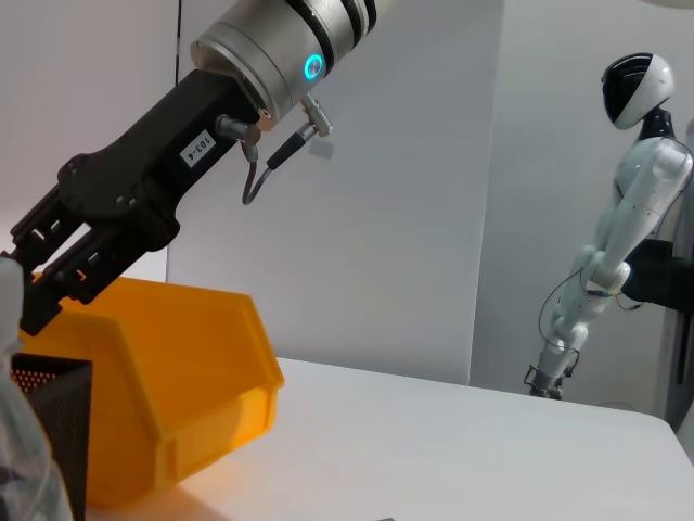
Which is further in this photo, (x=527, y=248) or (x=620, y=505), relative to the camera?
(x=527, y=248)

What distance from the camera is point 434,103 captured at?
30.49 inches

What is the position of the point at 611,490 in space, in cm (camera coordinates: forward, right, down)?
(49.2, 20.0, 16.7)

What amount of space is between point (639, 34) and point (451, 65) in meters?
1.94

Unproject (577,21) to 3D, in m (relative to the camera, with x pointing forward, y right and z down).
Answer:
(2.392, 0.850, -0.869)

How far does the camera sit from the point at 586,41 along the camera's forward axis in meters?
2.40

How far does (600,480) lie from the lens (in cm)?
50.6

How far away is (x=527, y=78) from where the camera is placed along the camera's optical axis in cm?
244.4

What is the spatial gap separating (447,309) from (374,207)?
151 mm

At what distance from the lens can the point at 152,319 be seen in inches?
20.51

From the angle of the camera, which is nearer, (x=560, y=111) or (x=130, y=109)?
(x=130, y=109)

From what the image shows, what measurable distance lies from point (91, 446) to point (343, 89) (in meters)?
0.53

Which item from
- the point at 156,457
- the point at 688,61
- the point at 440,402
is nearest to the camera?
the point at 156,457

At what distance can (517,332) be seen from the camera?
253.3 cm

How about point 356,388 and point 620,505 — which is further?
point 356,388

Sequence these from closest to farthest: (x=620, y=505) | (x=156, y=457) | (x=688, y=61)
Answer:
(x=156, y=457) < (x=620, y=505) < (x=688, y=61)

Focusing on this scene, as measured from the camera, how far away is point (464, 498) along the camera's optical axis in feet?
1.50

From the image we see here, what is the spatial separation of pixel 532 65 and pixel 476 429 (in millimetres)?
2113

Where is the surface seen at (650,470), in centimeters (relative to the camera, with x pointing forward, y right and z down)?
(53.4, 24.8, 16.6)

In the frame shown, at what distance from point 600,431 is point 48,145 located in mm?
585

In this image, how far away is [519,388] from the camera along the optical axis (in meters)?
2.57

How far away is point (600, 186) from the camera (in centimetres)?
245.4

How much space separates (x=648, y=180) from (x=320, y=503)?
1.54 metres
